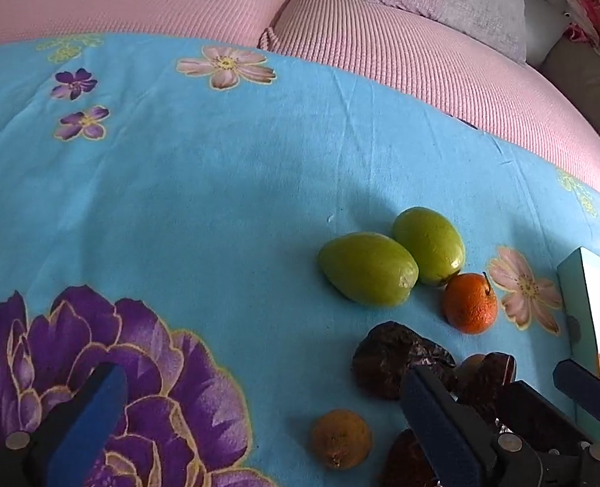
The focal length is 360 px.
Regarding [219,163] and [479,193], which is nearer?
[219,163]

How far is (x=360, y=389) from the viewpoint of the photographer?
0.522 ft

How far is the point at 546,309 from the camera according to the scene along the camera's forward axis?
228mm

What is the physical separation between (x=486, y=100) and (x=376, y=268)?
0.394 m

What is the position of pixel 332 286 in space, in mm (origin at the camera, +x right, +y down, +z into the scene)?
(18, 23, 189)

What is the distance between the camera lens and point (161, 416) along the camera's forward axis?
0.128 meters

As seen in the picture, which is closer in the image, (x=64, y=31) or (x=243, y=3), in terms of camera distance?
(x=64, y=31)

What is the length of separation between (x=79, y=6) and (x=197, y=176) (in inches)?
15.99

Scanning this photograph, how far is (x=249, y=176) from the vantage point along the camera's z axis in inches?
8.65

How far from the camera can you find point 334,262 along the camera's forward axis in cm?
18.2

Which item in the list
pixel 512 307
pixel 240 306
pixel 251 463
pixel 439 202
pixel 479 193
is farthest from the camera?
pixel 479 193

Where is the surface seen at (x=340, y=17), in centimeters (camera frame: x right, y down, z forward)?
(7.1, -34.9, 47.7)

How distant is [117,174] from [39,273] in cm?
7.8

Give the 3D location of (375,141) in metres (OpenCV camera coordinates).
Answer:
(0.061, -0.081, 0.276)

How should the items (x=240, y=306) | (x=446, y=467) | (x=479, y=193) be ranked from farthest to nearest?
(x=479, y=193) > (x=240, y=306) > (x=446, y=467)

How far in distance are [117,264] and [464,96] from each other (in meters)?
0.443

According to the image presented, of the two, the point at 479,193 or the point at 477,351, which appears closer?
the point at 477,351

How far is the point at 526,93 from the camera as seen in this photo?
1.602 ft

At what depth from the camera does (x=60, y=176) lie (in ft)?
0.596

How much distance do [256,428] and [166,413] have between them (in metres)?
0.038

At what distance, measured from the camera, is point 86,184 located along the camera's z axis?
0.184m

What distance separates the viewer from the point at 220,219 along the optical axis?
19.5cm

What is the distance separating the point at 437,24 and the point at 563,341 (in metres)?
0.619
